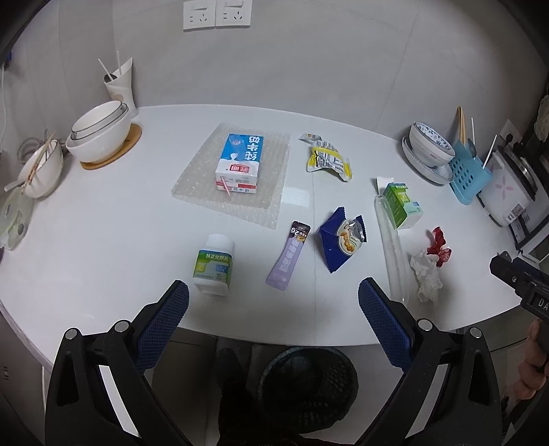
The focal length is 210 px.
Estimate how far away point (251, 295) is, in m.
0.253
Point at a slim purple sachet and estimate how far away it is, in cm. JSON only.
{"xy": [279, 276], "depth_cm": 26.7}
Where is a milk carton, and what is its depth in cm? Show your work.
Position in the image: (241, 155)
Opposite edges: (219, 159), (259, 165)
Apparent span = √((259 − 219)² + (165 − 159)²) = 40 px
Real span ≈ 6.4 cm
Depth = focal length × real span / apparent span = 210 × 6.4 / 40 = 33.6 cm
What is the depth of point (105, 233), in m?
0.270
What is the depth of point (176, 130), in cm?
43.3
